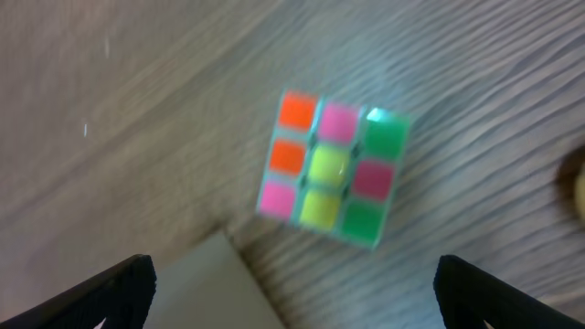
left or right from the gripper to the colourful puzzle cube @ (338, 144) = right
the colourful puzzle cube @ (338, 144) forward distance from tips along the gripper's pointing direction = 4.5 cm
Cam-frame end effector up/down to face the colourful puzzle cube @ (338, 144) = up
